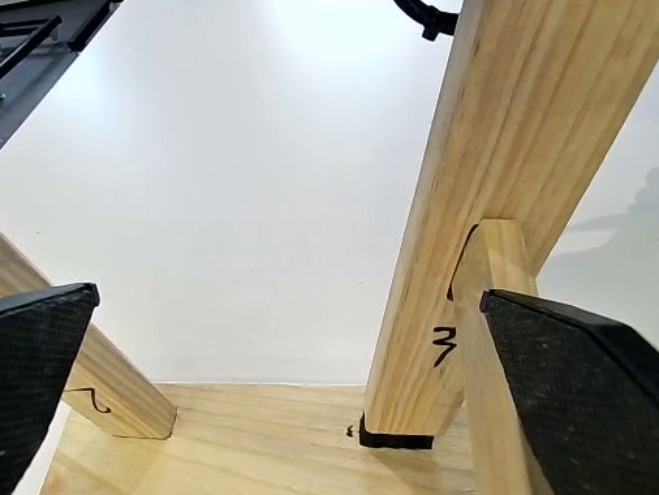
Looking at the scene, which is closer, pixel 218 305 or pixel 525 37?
pixel 525 37

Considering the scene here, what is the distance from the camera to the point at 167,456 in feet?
0.663

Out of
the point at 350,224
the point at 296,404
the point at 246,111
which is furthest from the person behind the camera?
the point at 246,111

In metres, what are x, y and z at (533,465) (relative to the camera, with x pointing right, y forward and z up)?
(0.039, 0.078, -0.042)

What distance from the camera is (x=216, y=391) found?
227 millimetres

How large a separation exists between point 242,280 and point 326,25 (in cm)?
37.4

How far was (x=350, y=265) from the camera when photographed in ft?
0.940

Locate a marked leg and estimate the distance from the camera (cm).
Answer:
(496,145), 8.9 cm

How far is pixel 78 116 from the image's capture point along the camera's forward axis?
44.9 centimetres

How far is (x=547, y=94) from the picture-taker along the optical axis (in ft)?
0.302

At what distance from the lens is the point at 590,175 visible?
105 millimetres

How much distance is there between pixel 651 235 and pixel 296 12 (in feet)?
1.552

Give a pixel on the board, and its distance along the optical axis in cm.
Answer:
(246, 470), 19.4 cm

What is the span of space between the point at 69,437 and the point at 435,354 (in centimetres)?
21.4

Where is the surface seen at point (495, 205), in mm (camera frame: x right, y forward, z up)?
(40, 100, 10)

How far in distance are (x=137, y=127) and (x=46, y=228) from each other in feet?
0.482

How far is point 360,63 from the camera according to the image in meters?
0.445

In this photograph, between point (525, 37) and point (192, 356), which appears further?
point (192, 356)

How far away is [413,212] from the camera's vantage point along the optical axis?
0.115m
